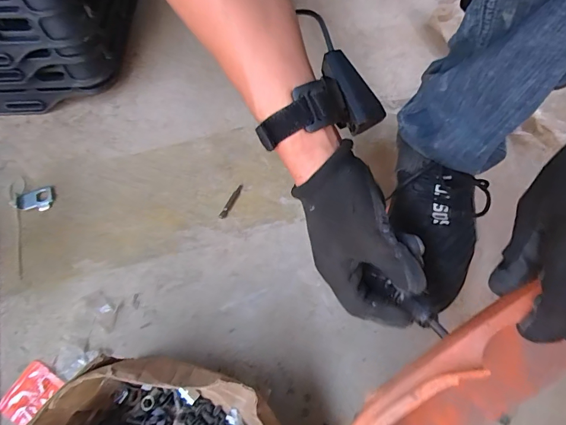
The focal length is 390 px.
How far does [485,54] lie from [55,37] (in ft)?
1.48

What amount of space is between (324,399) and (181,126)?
1.235 feet

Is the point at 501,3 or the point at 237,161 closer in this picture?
the point at 501,3

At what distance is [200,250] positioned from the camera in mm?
450

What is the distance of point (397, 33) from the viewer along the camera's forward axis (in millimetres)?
599

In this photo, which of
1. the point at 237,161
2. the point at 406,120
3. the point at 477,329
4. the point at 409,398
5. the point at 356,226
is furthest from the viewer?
the point at 237,161

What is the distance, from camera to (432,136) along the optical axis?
0.35 meters

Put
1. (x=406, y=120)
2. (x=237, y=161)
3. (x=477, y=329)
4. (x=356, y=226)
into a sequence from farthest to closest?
(x=237, y=161)
(x=406, y=120)
(x=356, y=226)
(x=477, y=329)

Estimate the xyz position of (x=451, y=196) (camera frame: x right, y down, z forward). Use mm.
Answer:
(173, -17, 391)

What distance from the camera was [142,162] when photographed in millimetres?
503

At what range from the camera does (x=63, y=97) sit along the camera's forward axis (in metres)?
0.53

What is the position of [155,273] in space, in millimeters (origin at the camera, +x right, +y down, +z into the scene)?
(-141, 68, 439)

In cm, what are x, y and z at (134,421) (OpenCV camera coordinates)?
(-13.6, 19.3, 36.9)

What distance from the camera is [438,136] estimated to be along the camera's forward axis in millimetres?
341

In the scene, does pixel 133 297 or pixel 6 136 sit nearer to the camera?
pixel 133 297

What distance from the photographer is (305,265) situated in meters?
0.44

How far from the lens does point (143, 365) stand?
32.3 cm

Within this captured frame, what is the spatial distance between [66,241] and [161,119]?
197mm

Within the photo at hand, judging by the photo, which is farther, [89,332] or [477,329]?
[89,332]

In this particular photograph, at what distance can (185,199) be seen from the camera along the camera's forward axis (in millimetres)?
484

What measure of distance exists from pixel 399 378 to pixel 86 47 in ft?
1.62

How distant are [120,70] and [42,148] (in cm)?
14.7

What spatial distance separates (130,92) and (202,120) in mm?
116
